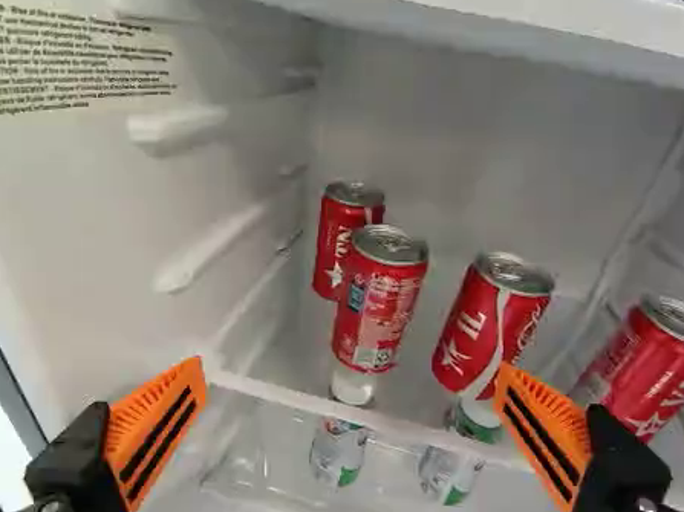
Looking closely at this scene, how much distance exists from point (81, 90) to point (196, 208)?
0.099 m

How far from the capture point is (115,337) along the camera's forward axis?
0.189m

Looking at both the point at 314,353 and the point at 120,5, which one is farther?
the point at 314,353

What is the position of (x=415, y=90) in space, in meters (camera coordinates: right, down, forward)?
(0.078, -0.173, 0.398)

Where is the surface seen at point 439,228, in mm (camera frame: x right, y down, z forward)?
(122, -33, 451)

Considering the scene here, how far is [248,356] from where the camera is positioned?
377 millimetres

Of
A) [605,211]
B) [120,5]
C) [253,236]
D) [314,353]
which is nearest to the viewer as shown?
[120,5]

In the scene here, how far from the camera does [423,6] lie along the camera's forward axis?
0.146 metres

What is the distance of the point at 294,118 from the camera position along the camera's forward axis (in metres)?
0.364

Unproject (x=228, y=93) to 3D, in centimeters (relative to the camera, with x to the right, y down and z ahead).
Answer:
(-7.2, -10.3, 24.6)

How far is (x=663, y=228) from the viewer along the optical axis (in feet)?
1.208

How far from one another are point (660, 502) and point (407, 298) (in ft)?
0.542

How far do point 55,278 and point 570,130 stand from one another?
1.446ft

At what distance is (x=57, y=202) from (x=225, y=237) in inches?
5.29

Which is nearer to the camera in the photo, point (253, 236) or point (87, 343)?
point (87, 343)

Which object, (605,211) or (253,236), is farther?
(605,211)

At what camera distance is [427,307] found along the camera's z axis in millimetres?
495

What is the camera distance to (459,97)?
15.38 inches

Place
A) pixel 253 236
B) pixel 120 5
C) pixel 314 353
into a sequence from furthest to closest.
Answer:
pixel 314 353, pixel 253 236, pixel 120 5

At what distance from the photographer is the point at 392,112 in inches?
16.20

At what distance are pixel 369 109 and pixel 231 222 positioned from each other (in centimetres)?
21.9

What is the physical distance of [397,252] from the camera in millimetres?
244

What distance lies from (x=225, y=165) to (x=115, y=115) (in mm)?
101
